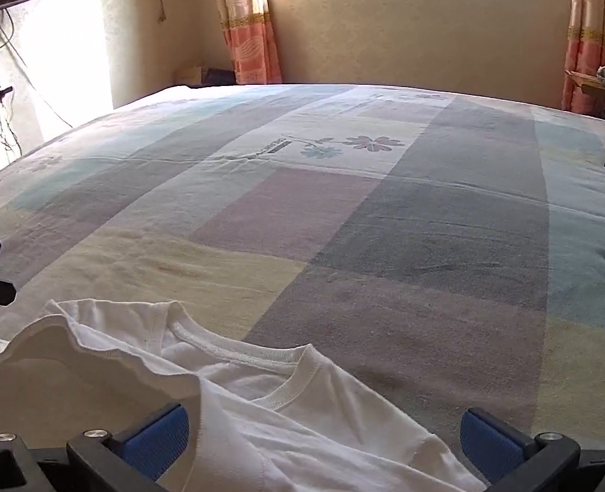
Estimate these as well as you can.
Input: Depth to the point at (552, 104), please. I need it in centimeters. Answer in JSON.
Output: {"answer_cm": 181.9}
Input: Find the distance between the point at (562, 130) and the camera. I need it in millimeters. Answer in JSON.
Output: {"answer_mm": 882}
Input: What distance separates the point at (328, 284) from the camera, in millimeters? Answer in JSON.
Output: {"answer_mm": 405}
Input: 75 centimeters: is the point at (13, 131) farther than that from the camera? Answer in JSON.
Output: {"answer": true}
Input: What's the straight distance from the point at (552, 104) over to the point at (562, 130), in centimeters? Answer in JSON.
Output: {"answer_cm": 121.6}
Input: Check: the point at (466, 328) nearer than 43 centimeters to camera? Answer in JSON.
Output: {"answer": true}
